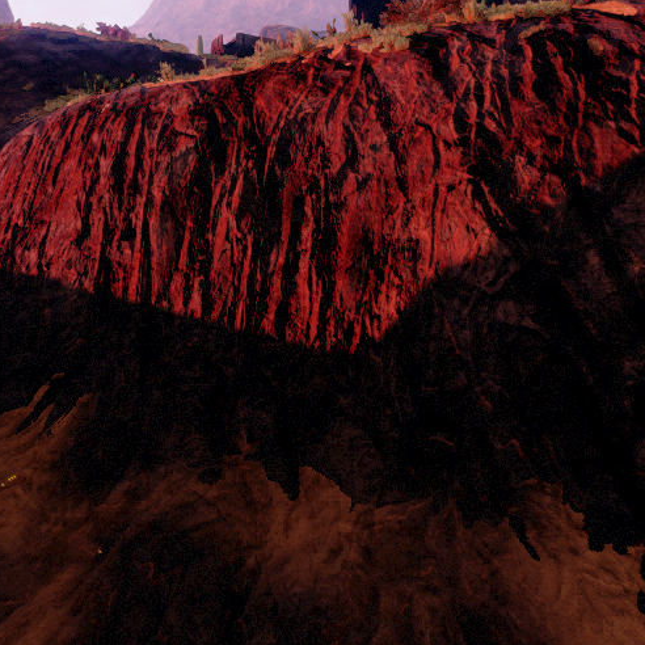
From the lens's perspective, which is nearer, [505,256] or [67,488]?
[67,488]

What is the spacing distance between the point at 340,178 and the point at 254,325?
6.44 feet

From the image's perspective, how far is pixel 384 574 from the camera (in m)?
3.12

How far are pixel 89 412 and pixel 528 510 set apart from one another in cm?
436

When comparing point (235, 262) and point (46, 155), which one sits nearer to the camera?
point (235, 262)

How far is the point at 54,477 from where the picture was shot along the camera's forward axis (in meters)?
3.84

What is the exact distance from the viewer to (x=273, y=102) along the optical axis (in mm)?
5342

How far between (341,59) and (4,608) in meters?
6.85

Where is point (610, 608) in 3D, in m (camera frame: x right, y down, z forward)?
(1.78, 1.78, 2.89)

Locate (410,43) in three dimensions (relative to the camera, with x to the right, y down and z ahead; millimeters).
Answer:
(1215, -3909, 5795)

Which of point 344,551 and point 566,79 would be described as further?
point 566,79

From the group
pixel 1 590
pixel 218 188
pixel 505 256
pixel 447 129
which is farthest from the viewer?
pixel 218 188

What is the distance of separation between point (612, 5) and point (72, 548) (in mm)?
8697

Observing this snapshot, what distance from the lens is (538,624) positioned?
2.82 metres

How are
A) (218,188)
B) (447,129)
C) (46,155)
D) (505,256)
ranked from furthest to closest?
(46,155) > (218,188) > (447,129) > (505,256)

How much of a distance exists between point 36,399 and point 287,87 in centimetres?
511

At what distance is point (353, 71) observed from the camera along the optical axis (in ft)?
17.9

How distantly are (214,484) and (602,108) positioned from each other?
5.48 meters

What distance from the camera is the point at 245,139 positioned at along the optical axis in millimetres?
5253

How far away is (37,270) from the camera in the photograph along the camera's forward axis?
5695 mm

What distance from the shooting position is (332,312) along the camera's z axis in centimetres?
465

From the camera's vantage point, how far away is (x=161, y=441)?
4.15 m

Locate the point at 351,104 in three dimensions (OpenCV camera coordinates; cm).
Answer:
(35, -271, 511)
